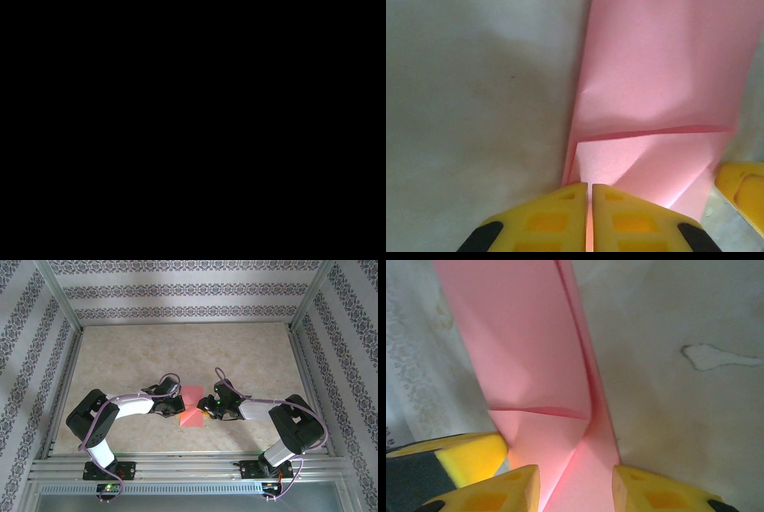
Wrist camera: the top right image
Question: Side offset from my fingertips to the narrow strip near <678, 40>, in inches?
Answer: 1.3 inches to the right

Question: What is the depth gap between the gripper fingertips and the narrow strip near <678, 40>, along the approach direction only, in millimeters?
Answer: 31 millimeters

